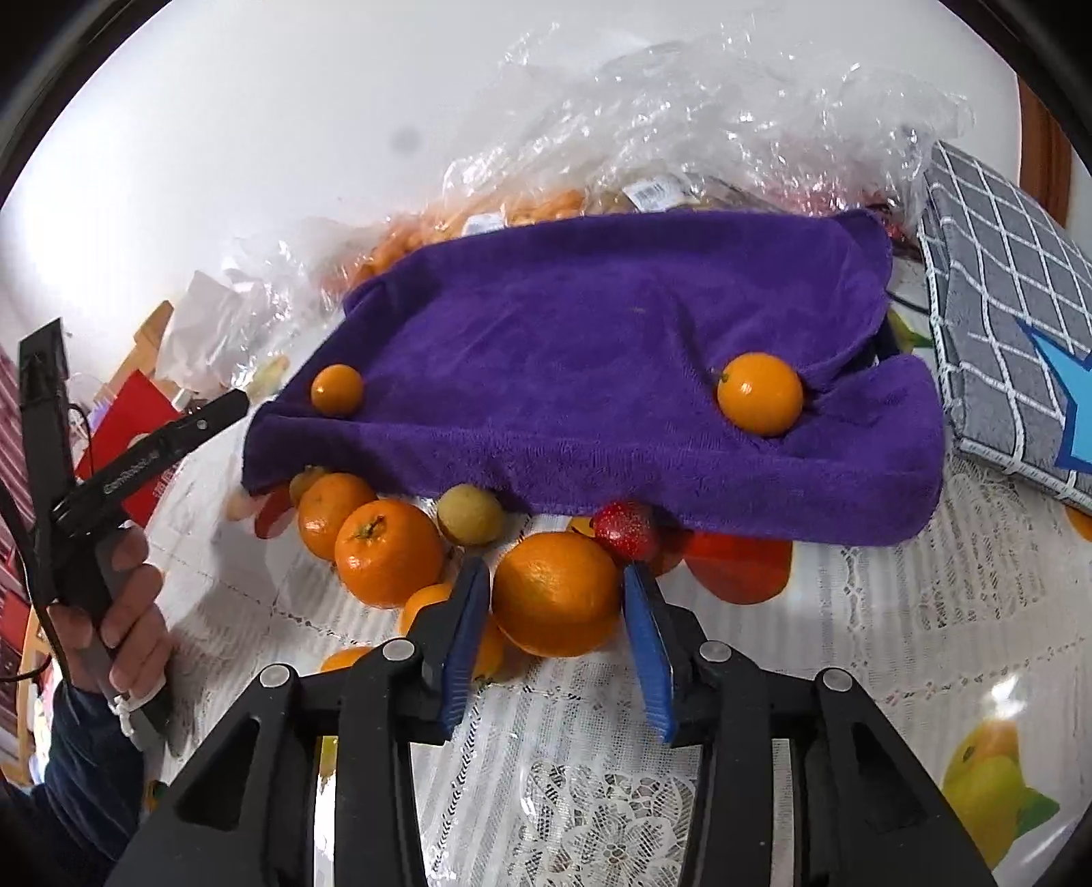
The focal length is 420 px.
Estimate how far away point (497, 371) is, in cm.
22.5
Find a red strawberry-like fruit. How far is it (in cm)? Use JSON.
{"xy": [625, 531], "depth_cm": 13.1}
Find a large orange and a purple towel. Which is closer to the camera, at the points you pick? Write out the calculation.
Large orange: at (555, 592), depth ≈ 10.6 cm
Purple towel: at (601, 355), depth ≈ 20.8 cm
Compare the depths: 10.6 < 20.8
Closer to the camera: large orange
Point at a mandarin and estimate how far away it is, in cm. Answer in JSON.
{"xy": [387, 551], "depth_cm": 13.5}
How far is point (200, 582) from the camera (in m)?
0.20
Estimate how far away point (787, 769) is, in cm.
8.4
